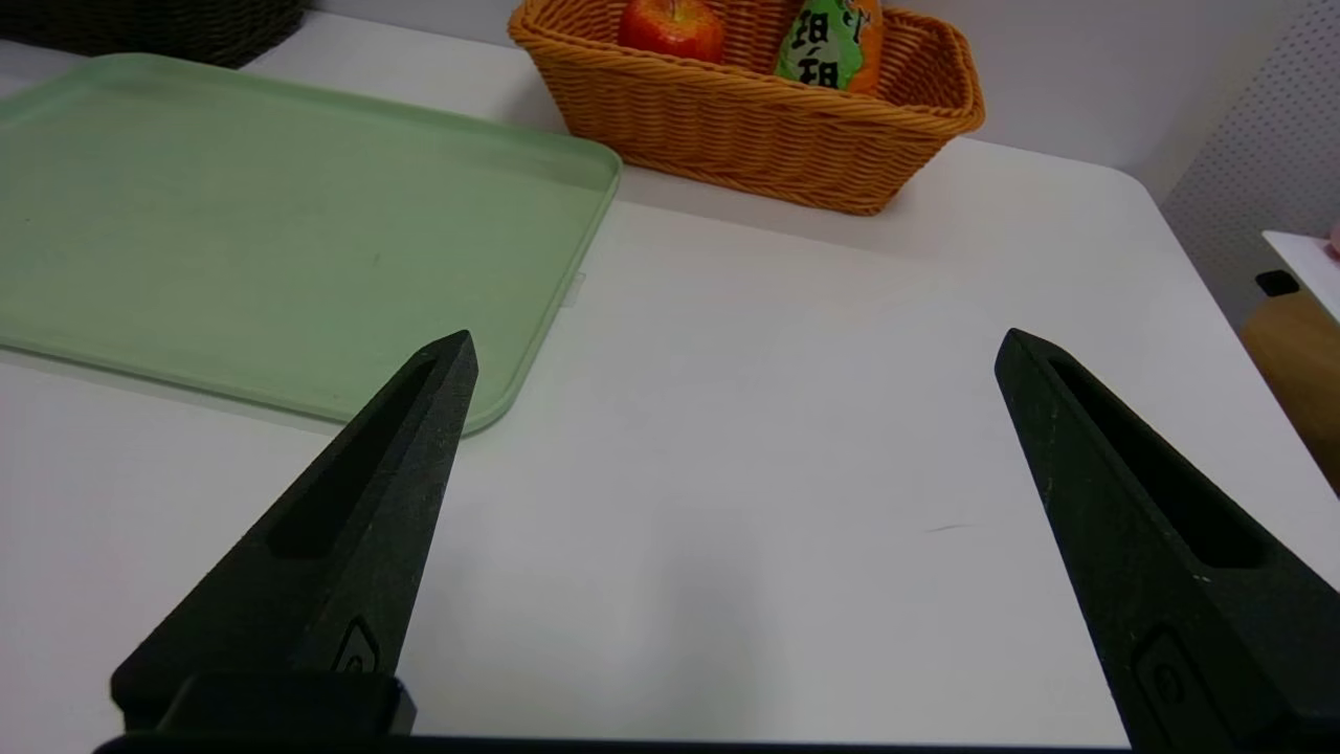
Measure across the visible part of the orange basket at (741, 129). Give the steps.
Real size ≈ 26.6 cm
Opposite edges: (545, 81), (982, 121)
Size in pixels = √((982 − 545)² + (121 − 81)²) = 439 px
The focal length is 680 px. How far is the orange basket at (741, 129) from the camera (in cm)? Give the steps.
Distance = focal length × real size / size in pixels = 680 × 26.6 / 439 = 41.2 cm
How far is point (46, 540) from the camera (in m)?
0.236
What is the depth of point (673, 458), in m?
0.299
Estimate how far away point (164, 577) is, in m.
0.233
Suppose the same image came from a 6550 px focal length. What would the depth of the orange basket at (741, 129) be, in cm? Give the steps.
Distance = focal length × real size / size in pixels = 6550 × 26.6 / 439 = 396.9 cm
